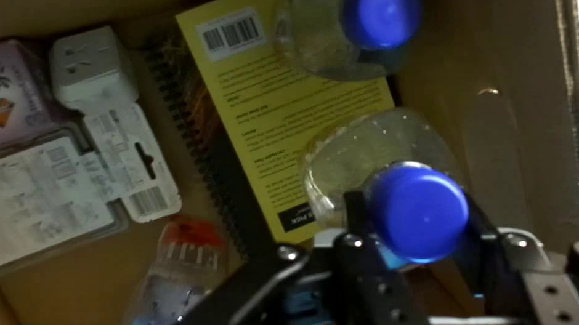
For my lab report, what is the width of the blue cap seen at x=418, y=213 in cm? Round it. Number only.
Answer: 3
